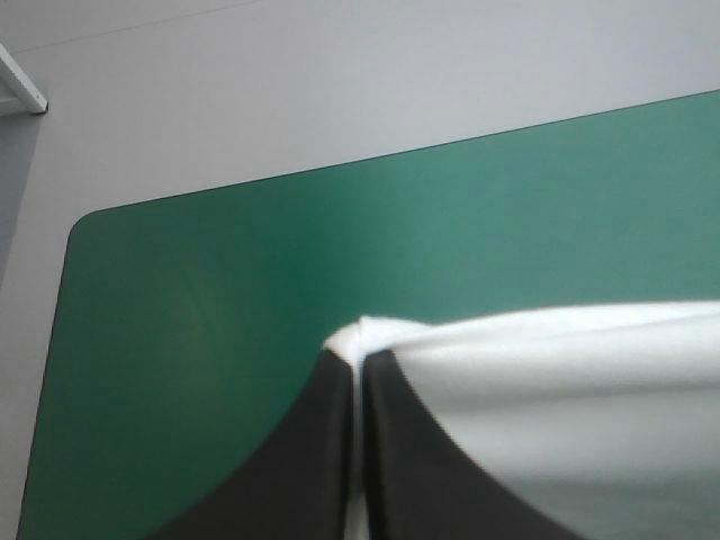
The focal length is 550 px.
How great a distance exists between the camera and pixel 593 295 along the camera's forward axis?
20.76 inches

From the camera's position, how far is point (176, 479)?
489 millimetres

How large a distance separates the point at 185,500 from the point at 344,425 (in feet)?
1.490

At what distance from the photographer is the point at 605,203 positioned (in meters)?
0.578

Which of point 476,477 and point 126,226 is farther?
point 126,226

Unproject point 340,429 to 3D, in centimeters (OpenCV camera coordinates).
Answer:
(-0.2, 2.9, 8.7)

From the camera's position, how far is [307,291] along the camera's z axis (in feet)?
1.883

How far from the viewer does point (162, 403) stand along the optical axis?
0.528 meters

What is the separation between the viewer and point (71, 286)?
0.616 meters

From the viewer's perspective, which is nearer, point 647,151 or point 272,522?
point 272,522

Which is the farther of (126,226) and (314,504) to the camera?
(126,226)

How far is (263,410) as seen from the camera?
51.4 cm

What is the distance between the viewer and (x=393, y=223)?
1.978ft

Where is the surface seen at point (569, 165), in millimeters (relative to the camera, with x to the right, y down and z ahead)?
(234, -84, 610)

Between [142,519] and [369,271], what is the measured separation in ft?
0.983

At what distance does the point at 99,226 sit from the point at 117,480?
0.966ft

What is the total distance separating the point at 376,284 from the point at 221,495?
501 millimetres

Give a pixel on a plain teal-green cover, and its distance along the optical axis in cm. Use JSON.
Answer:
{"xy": [226, 338], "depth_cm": 55.7}
